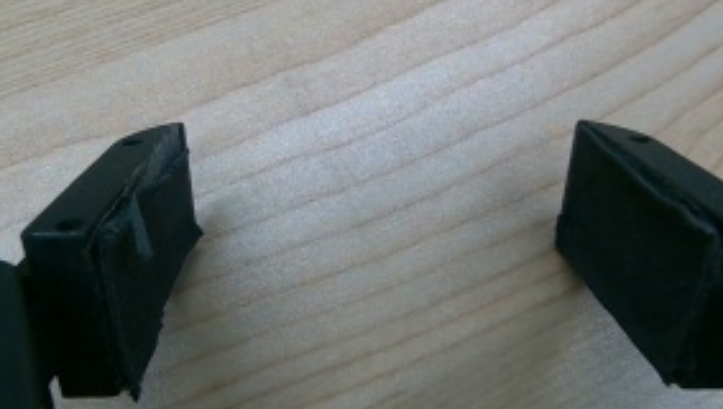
Query: Tell me if the spot at (351, 223) is beyond 7 centimetres from the camera. True or false?
Result: True.
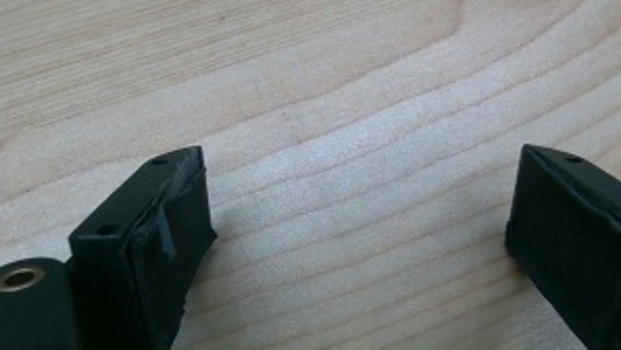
Query: Tell me if the spot at (296, 57) is beyond 30 centimetres from the camera. True or false?
Result: False.
